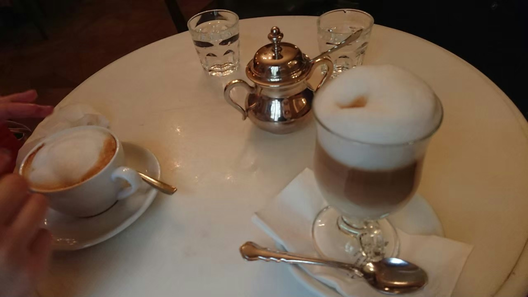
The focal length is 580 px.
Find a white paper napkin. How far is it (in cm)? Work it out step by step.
Position in the image: (299, 240)
Endpoints: (257, 211), (457, 276)
Apparent size = sqrt((457 - 257)**2 + (276 - 211)**2) = 210 px
Real size ~ 17.5 cm
Depth = focal length * real size / apparent size = 580 * 17.5 / 210 = 48.3 cm
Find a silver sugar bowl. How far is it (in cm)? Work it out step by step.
Position in the image: (279, 86)
Endpoints: (262, 128), (294, 46)
Apparent size = sqrt((294 - 262)**2 + (128 - 46)**2) = 88 px
Real size ~ 9.3 cm
Depth = focal length * real size / apparent size = 580 * 9.3 / 88 = 61.3 cm
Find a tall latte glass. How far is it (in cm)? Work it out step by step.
Position in the image: (369, 157)
Endpoints: (347, 259), (390, 65)
Apparent size = sqrt((390 - 347)**2 + (259 - 65)**2) = 199 px
Real size ~ 15.3 cm
Depth = focal length * real size / apparent size = 580 * 15.3 / 199 = 44.6 cm
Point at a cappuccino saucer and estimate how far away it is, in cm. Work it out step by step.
Position in the image: (112, 216)
Endpoints: (55, 249), (158, 165)
Apparent size = sqrt((158 - 55)**2 + (249 - 165)**2) = 133 px
Real size ~ 12.4 cm
Depth = focal length * real size / apparent size = 580 * 12.4 / 133 = 54.1 cm
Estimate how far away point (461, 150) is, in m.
0.576
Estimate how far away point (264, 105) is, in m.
0.612
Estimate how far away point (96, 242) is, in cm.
50.5
